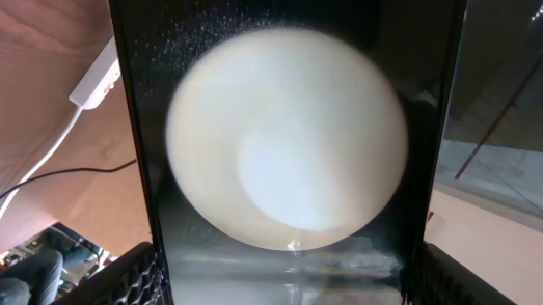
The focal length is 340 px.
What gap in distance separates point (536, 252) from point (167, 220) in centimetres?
289.2

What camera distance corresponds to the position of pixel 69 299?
0.066 metres

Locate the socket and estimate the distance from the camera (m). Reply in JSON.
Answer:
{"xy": [97, 73], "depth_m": 0.508}

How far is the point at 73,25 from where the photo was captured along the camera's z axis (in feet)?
1.333

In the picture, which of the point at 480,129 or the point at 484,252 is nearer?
the point at 484,252

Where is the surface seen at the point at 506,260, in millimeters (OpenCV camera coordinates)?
(1665, 770, 2310)

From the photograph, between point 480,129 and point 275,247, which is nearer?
point 275,247

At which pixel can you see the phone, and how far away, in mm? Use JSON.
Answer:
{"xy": [287, 18], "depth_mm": 69}

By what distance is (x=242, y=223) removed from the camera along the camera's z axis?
0.086 metres

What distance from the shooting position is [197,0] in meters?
0.069

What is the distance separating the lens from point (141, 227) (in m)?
0.982

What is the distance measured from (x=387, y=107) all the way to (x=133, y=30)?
5.7 centimetres

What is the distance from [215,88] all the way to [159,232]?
0.042m

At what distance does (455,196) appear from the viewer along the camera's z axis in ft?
9.623

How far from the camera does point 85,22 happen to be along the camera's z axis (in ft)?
1.391

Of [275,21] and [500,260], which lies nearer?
[275,21]

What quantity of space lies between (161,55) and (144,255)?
5.1cm

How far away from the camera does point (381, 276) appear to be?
9.2cm

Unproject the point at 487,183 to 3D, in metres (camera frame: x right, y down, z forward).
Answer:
(1.873, 0.266, 2.821)

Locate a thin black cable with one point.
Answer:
(68, 171)
